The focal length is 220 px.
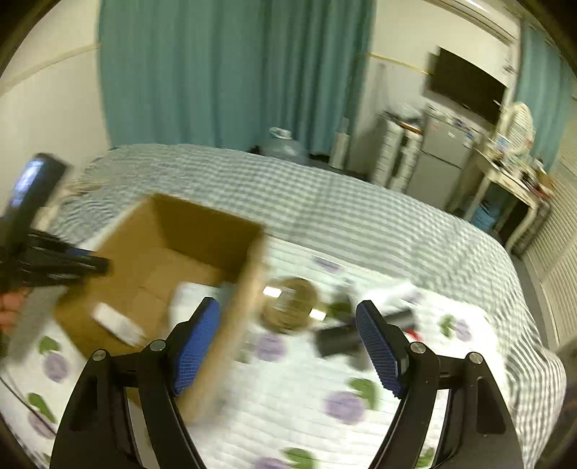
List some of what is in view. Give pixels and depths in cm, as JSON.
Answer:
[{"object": "dark tube", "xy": [338, 338], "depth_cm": 25.9}, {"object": "round brassy tin", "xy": [289, 304], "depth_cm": 27.8}, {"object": "white block", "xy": [117, 323], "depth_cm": 19.7}]

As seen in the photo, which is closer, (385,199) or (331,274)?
(331,274)

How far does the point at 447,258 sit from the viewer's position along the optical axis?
0.367 metres

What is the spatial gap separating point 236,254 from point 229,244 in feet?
0.057

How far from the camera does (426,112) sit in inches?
51.21

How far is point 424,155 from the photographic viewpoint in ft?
4.803

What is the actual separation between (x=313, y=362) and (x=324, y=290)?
10.6 cm

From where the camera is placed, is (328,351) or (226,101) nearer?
(328,351)

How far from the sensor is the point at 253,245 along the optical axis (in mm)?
261

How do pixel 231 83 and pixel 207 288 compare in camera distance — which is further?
pixel 231 83

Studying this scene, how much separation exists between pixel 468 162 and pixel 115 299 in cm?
240.3

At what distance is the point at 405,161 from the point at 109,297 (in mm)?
1929

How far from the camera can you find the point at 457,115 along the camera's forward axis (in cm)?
132.0

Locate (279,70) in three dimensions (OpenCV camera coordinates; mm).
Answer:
(-83, -1682, 1710)

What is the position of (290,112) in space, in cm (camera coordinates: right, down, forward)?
(2.9, -133.5, 202.1)

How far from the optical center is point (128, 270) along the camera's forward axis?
0.246 metres

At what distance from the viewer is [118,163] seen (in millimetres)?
566

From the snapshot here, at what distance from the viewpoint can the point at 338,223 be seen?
0.401m
